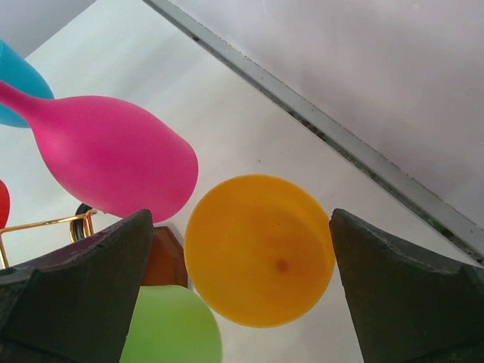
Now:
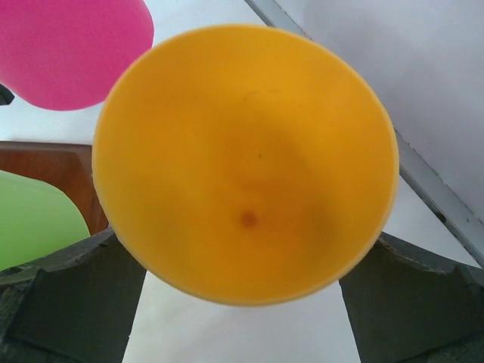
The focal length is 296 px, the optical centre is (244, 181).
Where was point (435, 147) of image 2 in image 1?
[428, 176]
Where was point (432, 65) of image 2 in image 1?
[401, 122]
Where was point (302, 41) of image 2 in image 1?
[281, 181]
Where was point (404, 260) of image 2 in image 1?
on the gripper
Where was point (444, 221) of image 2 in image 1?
[451, 235]
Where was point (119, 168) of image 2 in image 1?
[200, 267]
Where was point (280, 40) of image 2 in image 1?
[270, 181]
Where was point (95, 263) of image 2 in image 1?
on the gripper
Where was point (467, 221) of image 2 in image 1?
[473, 231]
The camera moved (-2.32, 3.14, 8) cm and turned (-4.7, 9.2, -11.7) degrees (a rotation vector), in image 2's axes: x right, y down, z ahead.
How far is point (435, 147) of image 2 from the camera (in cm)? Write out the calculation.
In image 1: (428, 176)
Lens distortion: small
Corrected for the turn = (428, 176) rotated by (4.7, -9.2, 11.7) degrees = (368, 183)
Disparity in x = 368 - 435 = -67 px
Pixels from centre = 368 - 244 = 124 px
Depth = (focal length · move right - pixels from centre · move ahead) / disparity = (296 · (-2.32) - 124 · 8) / (-67) = (-686.72 - 992) / (-67) = -1678.72 / (-67) = 25.1 cm
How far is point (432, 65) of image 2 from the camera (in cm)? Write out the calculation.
In image 1: (401, 122)
Lens distortion: small
Corrected for the turn = (401, 122) rotated by (4.7, -9.2, 11.7) degrees = (357, 128)
Disparity in x = 357 - 432 = -75 px
Pixels from centre = 357 - 244 = 113 px
Depth = (focal length · move right - pixels from centre · move ahead) / disparity = (296 · (-2.32) - 113 · 8) / (-75) = (-686.72 - 904) / (-75) = -1590.72 / (-75) = 21.2 cm
